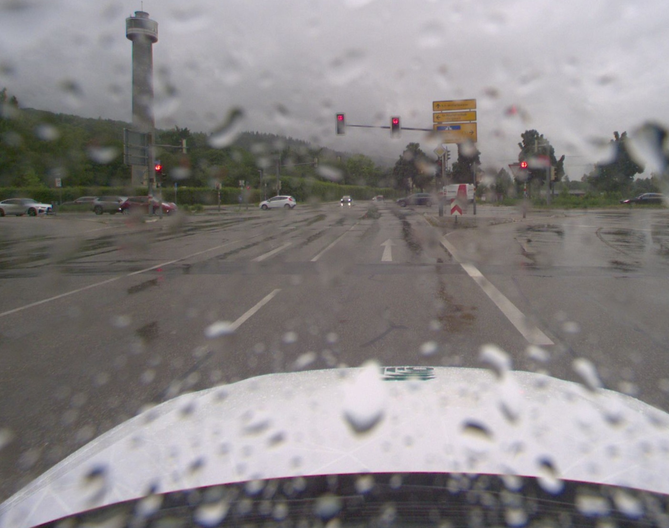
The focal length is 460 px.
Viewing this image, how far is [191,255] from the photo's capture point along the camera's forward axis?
11976 mm

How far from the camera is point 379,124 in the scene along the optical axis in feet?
89.2

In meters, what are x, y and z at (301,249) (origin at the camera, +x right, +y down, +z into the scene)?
(-0.82, -0.43, 12.74)

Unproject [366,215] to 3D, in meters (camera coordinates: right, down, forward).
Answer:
(2.18, -3.09, 29.34)

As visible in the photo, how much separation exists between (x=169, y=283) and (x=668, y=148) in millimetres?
74942

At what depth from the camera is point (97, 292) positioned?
787 cm

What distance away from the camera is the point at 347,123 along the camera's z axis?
89.0ft

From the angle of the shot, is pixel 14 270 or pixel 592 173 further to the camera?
pixel 592 173

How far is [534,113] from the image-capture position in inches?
962

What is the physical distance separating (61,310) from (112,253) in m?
6.86

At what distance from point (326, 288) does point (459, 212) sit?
14.0 meters

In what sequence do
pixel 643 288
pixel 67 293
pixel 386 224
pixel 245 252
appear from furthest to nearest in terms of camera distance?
pixel 386 224
pixel 245 252
pixel 67 293
pixel 643 288

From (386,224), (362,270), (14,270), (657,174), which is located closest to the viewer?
(362,270)

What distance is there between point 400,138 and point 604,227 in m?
12.7

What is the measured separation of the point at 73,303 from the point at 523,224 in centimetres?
1873

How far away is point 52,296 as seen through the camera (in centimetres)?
773

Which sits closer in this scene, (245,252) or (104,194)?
(245,252)

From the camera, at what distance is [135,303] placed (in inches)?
277

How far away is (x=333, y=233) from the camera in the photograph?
17155mm

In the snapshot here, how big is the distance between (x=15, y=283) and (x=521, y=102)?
24.4 meters

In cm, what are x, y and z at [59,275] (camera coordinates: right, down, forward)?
(-517, 14, 969)

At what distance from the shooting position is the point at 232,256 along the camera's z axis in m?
11.7
